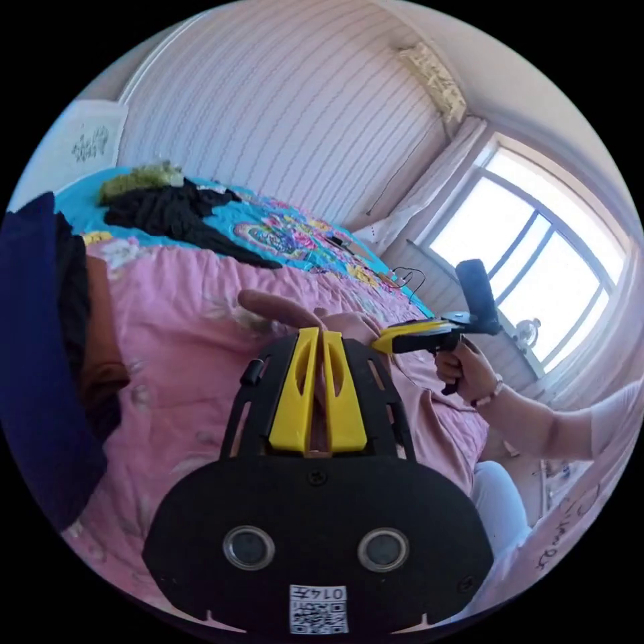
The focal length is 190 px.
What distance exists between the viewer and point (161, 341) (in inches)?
8.46

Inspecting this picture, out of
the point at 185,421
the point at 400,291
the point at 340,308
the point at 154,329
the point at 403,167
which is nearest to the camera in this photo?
the point at 185,421

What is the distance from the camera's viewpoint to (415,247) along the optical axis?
187.2cm

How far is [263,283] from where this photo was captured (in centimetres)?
45.9

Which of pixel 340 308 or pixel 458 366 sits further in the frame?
pixel 340 308

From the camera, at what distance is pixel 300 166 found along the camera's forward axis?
125.1cm

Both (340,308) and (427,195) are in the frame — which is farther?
(427,195)

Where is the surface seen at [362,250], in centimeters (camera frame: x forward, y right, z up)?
(149.0, 33.6, 59.4)

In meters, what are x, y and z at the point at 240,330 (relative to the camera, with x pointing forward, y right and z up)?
(0.317, -0.143, -0.014)

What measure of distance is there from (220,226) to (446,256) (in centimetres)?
214.4

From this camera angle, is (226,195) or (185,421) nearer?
(185,421)

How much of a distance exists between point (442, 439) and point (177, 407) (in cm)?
53.5

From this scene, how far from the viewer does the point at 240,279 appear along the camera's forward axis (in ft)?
1.38

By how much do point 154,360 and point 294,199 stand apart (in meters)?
1.70

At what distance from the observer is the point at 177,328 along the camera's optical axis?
24.2 cm

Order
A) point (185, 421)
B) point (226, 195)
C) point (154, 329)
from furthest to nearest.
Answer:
1. point (226, 195)
2. point (154, 329)
3. point (185, 421)

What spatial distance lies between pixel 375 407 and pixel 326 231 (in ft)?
4.64

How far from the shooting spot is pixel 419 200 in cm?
158.1

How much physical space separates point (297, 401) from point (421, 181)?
2.46m

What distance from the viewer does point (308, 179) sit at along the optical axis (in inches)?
53.81

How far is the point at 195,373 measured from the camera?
21.9 cm

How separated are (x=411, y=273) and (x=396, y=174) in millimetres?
1113

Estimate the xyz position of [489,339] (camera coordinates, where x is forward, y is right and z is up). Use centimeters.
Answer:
(131.0, 151.2, -14.1)
